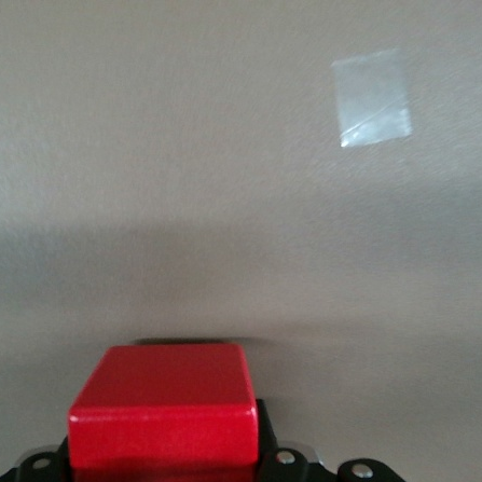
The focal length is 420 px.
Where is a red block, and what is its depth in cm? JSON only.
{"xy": [162, 426], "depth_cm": 10.7}
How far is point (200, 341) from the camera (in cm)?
16.2
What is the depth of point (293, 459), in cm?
11.4
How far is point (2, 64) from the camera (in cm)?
14.9
